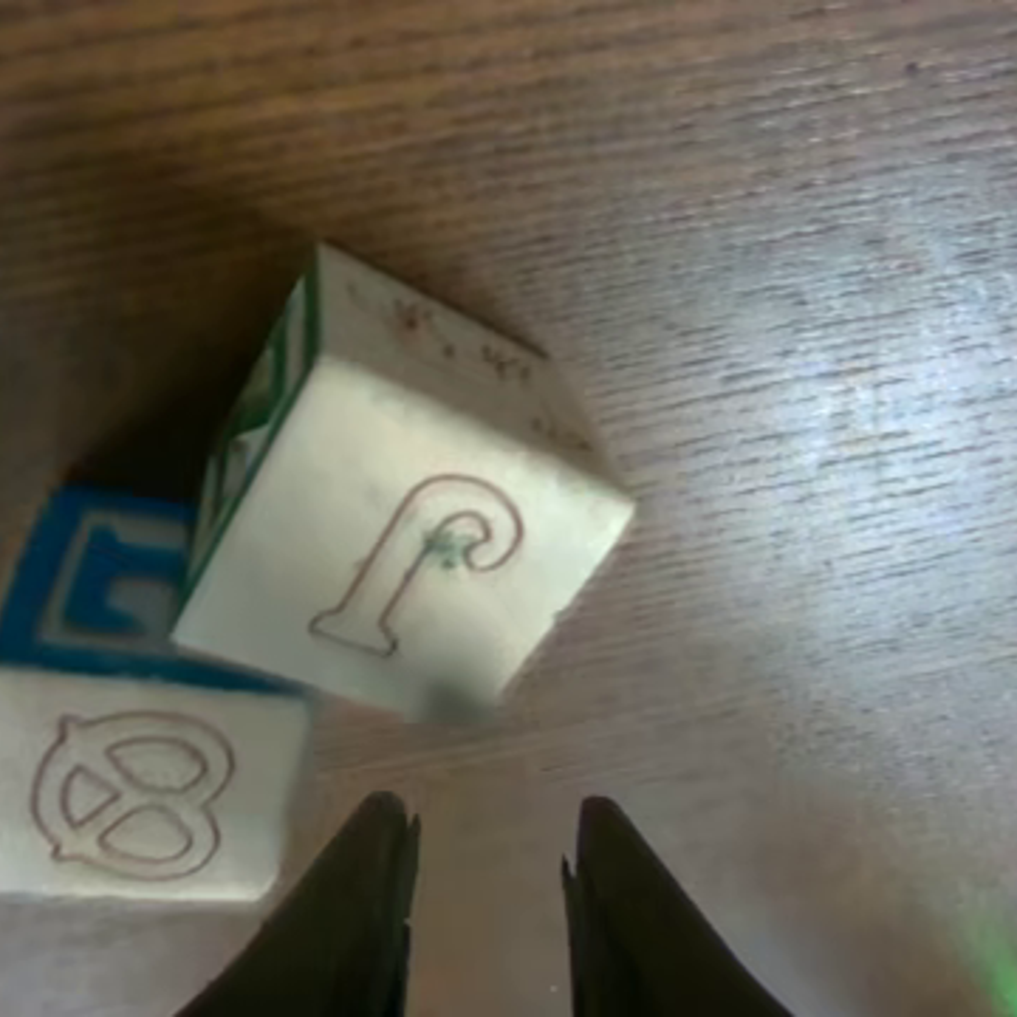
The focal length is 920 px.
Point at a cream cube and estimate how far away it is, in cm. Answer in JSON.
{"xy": [416, 507], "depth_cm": 7.6}
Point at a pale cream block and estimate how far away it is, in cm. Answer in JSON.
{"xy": [134, 772], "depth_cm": 8.5}
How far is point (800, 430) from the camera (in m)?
0.114
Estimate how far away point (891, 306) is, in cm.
10.7
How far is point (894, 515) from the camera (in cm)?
12.4
